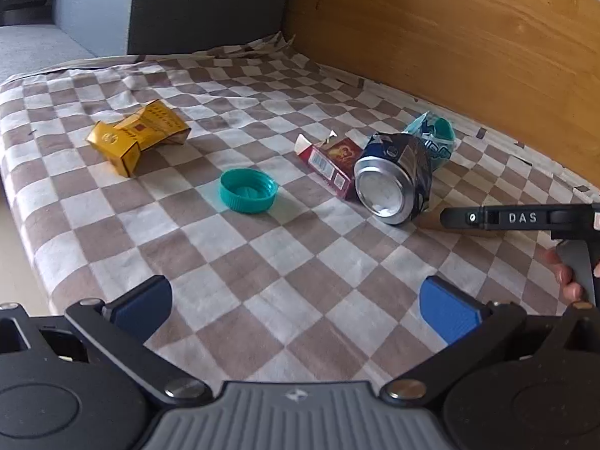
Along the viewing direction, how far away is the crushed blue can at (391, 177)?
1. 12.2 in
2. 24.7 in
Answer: 1
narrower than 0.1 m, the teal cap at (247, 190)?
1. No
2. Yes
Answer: 2
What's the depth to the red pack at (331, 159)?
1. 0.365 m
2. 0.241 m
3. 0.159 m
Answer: 1
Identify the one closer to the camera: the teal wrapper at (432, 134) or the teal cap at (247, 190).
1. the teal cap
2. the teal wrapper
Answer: 1
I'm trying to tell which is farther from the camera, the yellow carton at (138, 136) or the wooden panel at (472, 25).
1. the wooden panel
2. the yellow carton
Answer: 1
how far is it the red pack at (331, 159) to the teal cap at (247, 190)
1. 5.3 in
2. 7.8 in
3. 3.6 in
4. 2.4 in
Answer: 3
